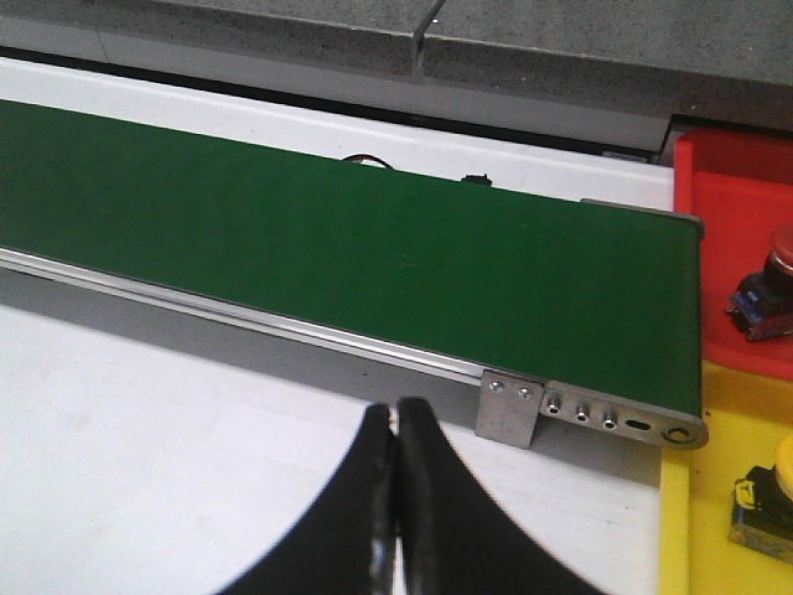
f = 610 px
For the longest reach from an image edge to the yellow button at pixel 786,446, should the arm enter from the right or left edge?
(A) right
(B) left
(B) left
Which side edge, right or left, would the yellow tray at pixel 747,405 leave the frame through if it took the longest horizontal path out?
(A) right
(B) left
(B) left
